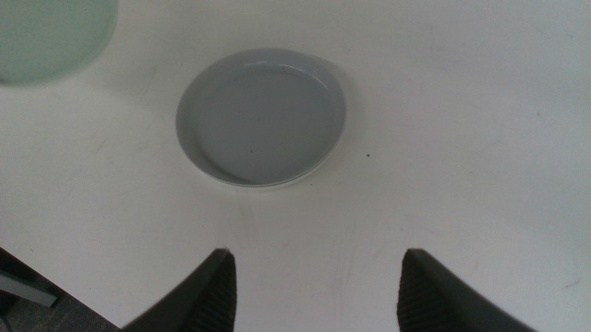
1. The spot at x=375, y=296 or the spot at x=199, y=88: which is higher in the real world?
It's the spot at x=199, y=88.
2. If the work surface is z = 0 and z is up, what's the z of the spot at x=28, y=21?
It's 4.6 inches up.
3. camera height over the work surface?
The camera is at 14.6 inches.
